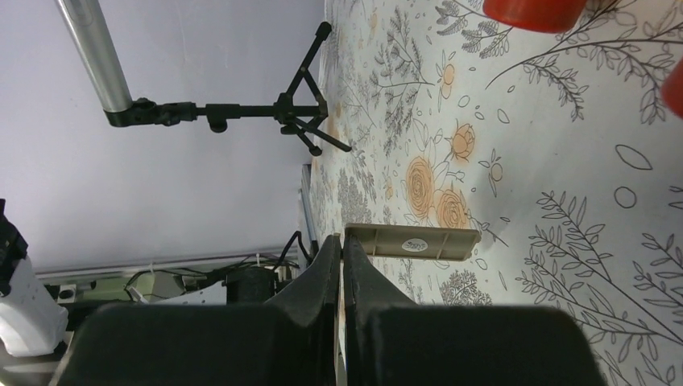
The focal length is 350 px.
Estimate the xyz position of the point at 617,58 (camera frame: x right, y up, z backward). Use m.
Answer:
(0.078, 0.039, -0.098)

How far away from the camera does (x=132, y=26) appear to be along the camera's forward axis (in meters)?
0.542

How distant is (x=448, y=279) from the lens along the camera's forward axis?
19.4cm

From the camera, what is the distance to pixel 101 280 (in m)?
0.878

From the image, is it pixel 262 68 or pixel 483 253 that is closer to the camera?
pixel 483 253

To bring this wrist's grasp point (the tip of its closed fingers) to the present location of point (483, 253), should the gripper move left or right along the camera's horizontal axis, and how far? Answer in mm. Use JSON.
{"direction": "right", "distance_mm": 65}

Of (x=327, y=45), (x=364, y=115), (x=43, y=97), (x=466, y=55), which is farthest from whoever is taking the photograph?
(x=43, y=97)

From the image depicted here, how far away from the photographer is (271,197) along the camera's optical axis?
84.0 centimetres

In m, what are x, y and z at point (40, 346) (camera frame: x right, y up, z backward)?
(-0.420, -0.207, -0.476)

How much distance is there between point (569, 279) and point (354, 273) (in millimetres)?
77

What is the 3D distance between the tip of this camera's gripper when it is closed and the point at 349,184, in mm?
243

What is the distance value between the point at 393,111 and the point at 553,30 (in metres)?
0.163

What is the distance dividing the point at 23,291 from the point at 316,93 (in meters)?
0.429

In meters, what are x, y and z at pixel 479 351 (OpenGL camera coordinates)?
(0.012, -0.014, -0.030)

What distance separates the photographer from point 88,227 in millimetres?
782

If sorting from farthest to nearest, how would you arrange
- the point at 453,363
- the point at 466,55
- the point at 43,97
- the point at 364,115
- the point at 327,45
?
the point at 43,97 → the point at 327,45 → the point at 364,115 → the point at 466,55 → the point at 453,363

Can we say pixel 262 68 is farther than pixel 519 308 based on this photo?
Yes

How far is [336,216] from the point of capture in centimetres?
46.6

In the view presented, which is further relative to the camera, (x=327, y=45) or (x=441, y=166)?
(x=327, y=45)

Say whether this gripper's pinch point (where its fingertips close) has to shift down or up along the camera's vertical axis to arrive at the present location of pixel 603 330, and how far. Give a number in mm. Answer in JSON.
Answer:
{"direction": "down", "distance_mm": 23}

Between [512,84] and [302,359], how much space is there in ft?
0.443

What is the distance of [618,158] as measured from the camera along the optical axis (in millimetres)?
99

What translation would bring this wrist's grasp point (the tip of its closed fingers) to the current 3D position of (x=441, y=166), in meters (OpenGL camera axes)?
(0.055, 0.036, -0.046)

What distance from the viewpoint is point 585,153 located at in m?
0.109

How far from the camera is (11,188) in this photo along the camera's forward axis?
68.3cm

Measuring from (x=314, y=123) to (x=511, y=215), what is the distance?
13.32 inches

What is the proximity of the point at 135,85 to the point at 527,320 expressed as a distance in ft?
2.349
